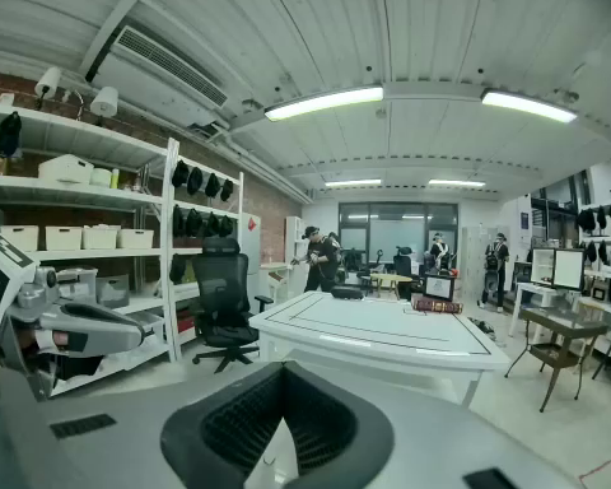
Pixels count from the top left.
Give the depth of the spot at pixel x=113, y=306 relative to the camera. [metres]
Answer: Its depth is about 0.950 metres.
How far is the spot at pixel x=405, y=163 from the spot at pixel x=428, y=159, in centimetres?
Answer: My estimate is 47.0 centimetres.
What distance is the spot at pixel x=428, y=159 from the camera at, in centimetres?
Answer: 336.8 centimetres, roughly.
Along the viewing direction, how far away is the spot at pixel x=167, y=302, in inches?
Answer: 53.5 inches or so.
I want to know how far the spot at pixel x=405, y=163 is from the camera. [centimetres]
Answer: Roughly 350.8 centimetres.
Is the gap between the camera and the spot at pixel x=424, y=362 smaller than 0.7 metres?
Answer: yep
